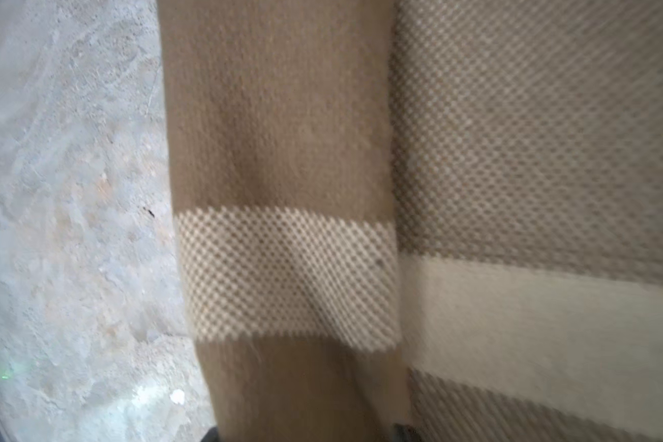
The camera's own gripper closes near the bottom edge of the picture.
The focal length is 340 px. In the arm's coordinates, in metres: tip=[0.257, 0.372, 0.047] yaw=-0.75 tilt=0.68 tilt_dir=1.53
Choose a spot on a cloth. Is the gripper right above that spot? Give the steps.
Cloth: at (491, 133)
Going straight down, the gripper lands at: (314, 433)
Offset right in the image ≈ 0.044 m
Offset up in the image ≈ 0.077 m
Image right, in the arm's axes = (cos(yaw), sin(yaw)) = (cos(-0.75), sin(-0.75)) = (0.732, -0.682)
Image up, in the arm's axes = (-sin(yaw), cos(yaw)) = (0.682, 0.732)
Move = offset right × image right + offset up × image up = 0.044 × (0.732, -0.682) + 0.077 × (0.682, 0.732) = (0.085, 0.026) m
Target = tip + move = (0.257, 0.372) + (0.085, 0.026) = (0.342, 0.398) m
Distance to move = √(0.085² + 0.026²) = 0.089 m
Lined up (within 0.02 m)? 0.089 ≥ 0.02, so no
